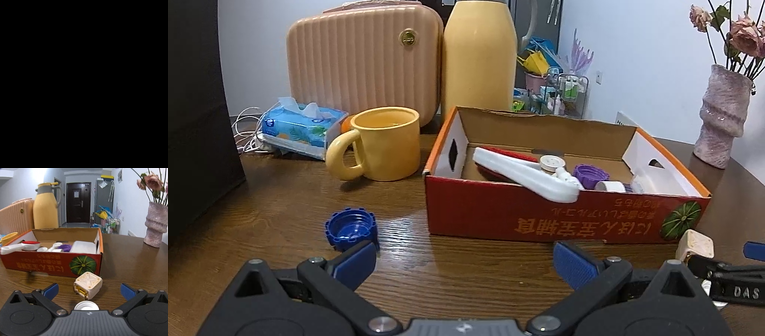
1. What margin of depth does the white tray at pixel x=82, y=247 have over the surface at x=68, y=287 in centimeters? Answer in JSON.
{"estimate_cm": 4.4}
2. checking depth order, the cardboard box at pixel x=53, y=264 or the surface at x=73, y=200 nearer the camera? Answer in JSON.
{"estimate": "cardboard box at pixel x=53, y=264"}
3. Estimate how far the cardboard box at pixel x=53, y=264 lies from the white tray at pixel x=82, y=247 in the physical scene. Give it in centimeters. Answer in JSON.
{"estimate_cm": 8.4}
